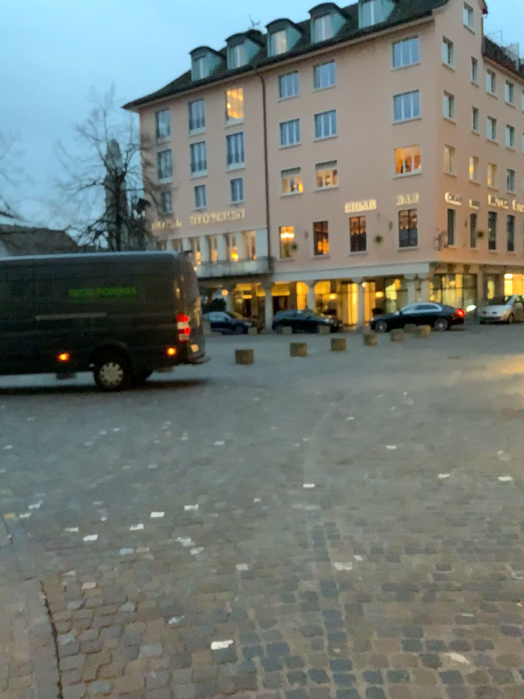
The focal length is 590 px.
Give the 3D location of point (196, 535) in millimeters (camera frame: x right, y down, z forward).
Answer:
(-411, 1233, 3746)

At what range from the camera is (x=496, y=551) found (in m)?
3.27

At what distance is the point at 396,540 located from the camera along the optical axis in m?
3.49

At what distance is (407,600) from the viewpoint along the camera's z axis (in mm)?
2760

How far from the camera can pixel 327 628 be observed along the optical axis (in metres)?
2.55

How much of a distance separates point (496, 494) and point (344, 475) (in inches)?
47.5

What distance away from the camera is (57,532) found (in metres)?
3.95

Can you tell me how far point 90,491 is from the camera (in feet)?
16.0

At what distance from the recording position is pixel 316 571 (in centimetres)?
313

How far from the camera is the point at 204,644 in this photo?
8.10ft

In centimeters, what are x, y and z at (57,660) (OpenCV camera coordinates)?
(-84, 131, 242)

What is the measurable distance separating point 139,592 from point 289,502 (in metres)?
1.56

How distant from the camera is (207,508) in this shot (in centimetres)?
428

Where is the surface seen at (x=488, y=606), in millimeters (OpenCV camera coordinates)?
(1043, 1210, 2688)
